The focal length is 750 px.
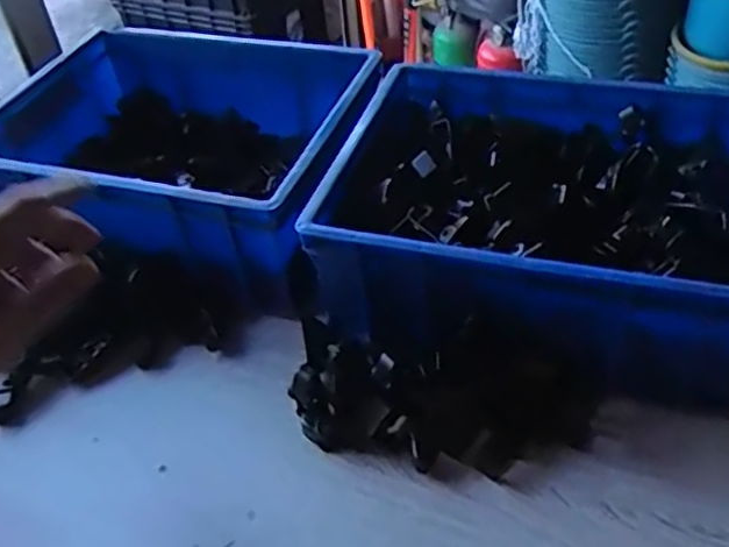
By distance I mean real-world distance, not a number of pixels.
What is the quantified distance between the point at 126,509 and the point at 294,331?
0.641ft

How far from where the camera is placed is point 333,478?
1.809 ft

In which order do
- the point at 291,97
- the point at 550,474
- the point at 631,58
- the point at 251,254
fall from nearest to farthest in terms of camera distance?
the point at 550,474, the point at 251,254, the point at 291,97, the point at 631,58

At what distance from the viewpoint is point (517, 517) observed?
1.694 ft

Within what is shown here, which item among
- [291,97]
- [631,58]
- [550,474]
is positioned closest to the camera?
[550,474]

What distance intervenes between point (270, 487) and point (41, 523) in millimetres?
161

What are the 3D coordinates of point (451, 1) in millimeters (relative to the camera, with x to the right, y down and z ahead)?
(221, -688, 1900)

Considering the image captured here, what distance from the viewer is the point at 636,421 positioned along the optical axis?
0.541 meters

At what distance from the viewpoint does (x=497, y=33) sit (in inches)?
69.45

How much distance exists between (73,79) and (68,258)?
0.461 metres

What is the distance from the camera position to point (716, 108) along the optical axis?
65.8 cm

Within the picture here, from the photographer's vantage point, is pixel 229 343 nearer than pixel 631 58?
Yes

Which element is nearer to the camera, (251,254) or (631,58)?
(251,254)

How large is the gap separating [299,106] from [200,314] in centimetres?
30.4

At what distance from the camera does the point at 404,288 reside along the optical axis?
565 millimetres

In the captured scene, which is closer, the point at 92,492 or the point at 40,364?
the point at 92,492

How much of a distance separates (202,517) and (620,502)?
291mm

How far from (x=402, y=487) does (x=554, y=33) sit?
1.383m

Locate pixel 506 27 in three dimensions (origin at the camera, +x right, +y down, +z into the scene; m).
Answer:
(0.332, -0.576, 1.751)

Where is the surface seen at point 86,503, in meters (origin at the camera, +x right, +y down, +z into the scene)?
(-0.199, 0.165, 0.544)

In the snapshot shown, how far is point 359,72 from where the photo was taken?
72.6cm

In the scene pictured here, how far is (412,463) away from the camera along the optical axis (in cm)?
55.0

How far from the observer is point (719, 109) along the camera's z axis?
2.161 feet
